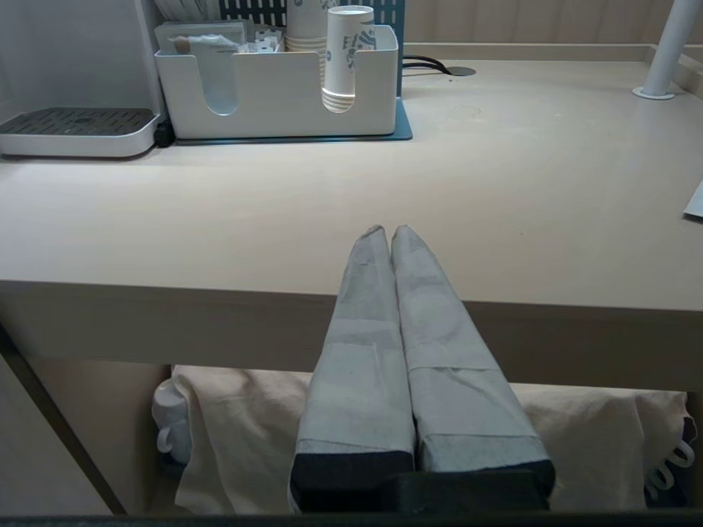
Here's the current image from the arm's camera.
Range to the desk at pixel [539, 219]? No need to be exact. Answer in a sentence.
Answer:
I'd estimate 447mm.
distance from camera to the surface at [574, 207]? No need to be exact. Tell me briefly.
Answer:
Around 463mm.
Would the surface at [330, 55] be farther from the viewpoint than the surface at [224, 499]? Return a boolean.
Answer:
False
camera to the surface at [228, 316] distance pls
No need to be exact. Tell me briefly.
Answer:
Approximately 388mm.
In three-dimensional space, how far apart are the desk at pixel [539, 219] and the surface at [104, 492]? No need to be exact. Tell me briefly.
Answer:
~627mm
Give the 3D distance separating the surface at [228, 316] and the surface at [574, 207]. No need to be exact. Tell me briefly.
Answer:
Looks like 342mm.
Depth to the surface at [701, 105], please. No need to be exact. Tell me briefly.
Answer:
Around 690mm.
